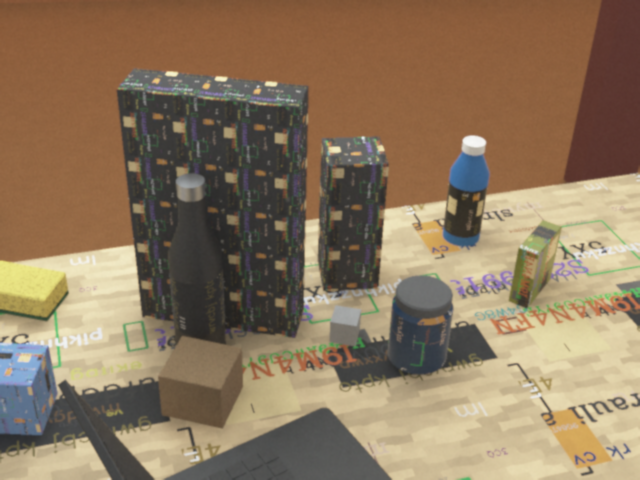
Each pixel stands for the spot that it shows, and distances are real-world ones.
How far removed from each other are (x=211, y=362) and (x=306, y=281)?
0.832 feet

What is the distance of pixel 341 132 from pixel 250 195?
230.5 centimetres

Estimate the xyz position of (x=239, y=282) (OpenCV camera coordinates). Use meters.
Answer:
(-0.095, 0.050, 1.059)

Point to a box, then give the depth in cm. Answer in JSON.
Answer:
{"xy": [534, 263], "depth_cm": 111.3}

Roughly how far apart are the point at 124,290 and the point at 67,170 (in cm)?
194.2

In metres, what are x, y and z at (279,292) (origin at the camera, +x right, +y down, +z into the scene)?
(-0.048, 0.062, 1.057)

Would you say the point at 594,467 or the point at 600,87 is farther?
the point at 600,87

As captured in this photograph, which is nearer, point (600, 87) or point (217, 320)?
point (217, 320)

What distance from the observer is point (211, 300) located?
101.1 cm

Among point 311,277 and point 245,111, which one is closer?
point 245,111

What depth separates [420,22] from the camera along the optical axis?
13.674 feet

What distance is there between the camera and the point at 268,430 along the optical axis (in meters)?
0.970

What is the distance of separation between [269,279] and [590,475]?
0.411 m

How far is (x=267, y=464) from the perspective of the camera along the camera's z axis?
3.005 feet

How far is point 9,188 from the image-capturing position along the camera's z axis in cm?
288.6

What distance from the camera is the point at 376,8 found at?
4301mm

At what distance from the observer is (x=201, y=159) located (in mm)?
971

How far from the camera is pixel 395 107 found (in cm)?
343.9
